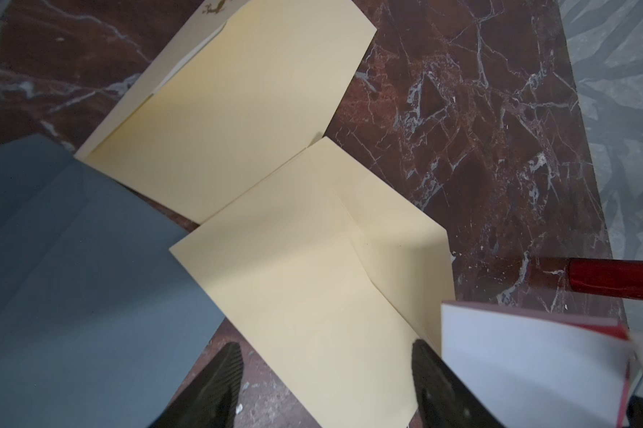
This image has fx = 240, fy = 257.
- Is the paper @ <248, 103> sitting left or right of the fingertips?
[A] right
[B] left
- [B] left
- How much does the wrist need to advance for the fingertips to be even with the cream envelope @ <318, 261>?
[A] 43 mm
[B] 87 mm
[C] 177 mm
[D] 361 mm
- [B] 87 mm
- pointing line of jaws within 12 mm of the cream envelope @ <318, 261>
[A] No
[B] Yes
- [A] No
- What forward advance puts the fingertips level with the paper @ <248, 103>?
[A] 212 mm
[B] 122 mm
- [B] 122 mm
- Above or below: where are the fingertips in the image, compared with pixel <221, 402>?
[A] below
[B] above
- [B] above
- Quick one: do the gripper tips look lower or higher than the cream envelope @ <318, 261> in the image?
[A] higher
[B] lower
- [B] lower
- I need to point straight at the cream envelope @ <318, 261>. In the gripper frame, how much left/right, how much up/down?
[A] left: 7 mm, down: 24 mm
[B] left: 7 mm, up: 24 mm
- [A] left: 7 mm, down: 24 mm
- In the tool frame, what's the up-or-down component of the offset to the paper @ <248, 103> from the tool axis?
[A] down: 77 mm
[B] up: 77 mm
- [B] up: 77 mm
